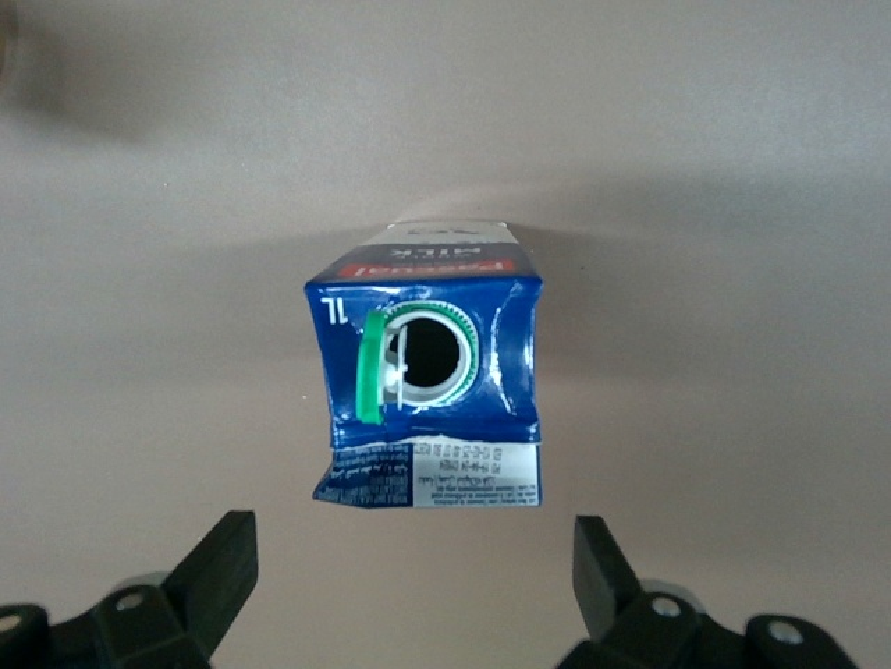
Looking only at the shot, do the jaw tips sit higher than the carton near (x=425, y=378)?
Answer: no
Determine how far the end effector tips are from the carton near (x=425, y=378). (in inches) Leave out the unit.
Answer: 2.0
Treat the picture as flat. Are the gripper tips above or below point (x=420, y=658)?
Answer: above
